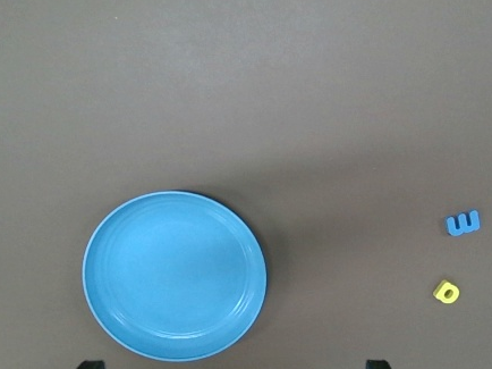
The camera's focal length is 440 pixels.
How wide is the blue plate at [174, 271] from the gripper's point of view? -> About 0.197 m across.
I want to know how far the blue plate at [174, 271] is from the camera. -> Somewhere near 0.494 m.
